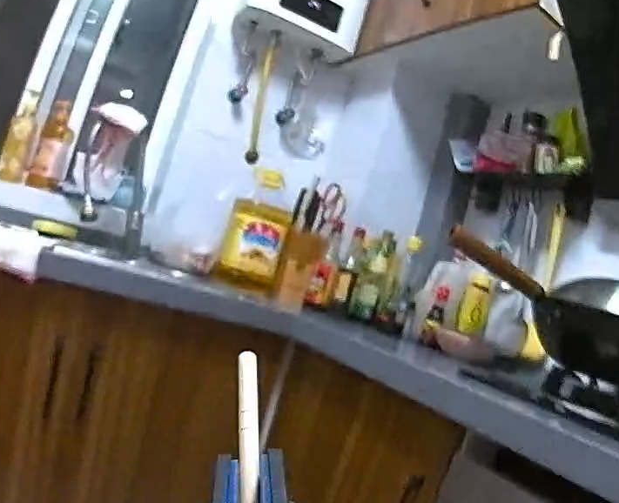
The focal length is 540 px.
How far from the camera would you say the spot at x=158, y=224 is? Answer: 1.36 m
How far from the camera would you say the spot at x=545, y=411 is? Answer: 0.60 m
How far from the camera would you say the spot at x=195, y=76 is? Answer: 1.48 m
How far from the camera would you say the spot at x=425, y=468 is? Answer: 0.65 m
